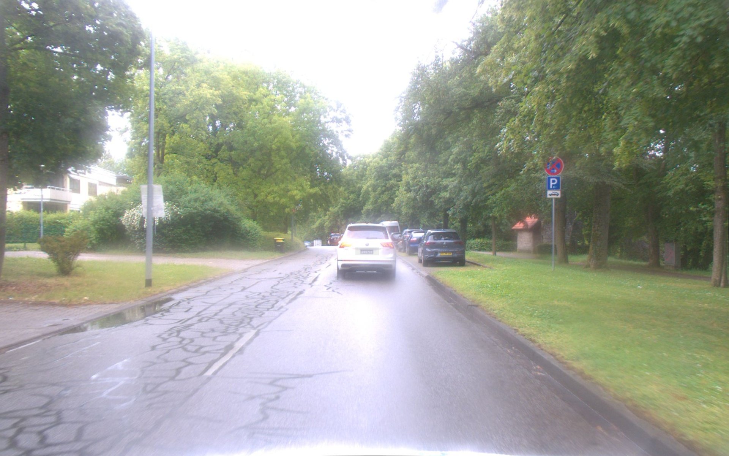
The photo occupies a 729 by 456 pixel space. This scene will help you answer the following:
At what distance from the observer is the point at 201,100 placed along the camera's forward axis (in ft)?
124

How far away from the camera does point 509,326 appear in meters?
9.01

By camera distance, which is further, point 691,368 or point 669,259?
point 669,259

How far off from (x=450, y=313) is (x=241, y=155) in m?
40.1

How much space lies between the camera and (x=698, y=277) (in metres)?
23.6

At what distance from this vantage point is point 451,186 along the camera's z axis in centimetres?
4256

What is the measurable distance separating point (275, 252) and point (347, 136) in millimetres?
13793

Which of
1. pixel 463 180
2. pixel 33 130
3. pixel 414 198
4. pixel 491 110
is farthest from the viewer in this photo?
pixel 414 198

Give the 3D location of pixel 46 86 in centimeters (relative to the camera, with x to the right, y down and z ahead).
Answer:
(-840, -340, 1591)

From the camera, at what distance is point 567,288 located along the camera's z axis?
48.6 feet

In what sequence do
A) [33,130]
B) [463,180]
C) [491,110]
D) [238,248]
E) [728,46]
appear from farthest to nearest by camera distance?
[463,180] > [238,248] > [491,110] > [33,130] > [728,46]

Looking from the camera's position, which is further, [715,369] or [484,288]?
[484,288]

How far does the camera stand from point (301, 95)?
47.1m

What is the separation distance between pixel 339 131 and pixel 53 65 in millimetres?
31671

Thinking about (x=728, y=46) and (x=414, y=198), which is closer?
(x=728, y=46)

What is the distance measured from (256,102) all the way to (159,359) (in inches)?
1532

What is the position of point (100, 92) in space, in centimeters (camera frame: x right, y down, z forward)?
(-689, -319, 1563)

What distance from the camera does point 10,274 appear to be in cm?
1689

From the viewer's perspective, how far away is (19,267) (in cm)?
1952

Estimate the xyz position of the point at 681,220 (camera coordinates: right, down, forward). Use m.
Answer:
(14.87, -0.17, 29.30)

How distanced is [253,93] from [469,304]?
37.0 metres

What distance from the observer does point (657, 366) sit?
19.8 feet

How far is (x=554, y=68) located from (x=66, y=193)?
56.7 metres
